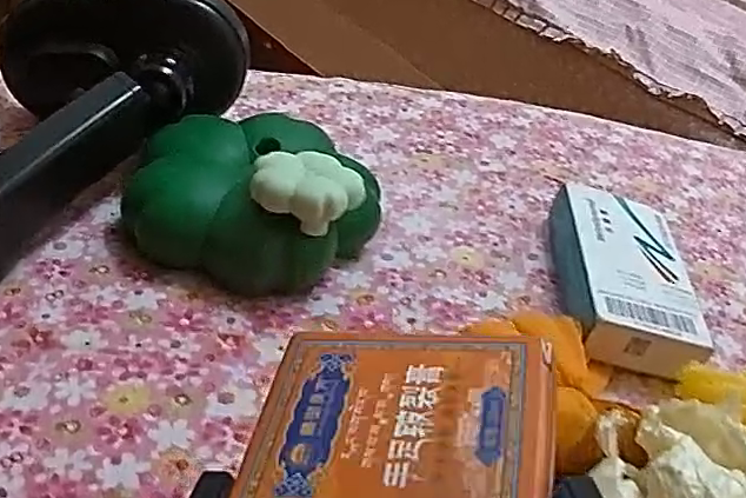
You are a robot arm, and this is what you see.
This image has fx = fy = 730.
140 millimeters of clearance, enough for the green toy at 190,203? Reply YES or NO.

YES

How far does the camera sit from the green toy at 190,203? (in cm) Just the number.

23.1

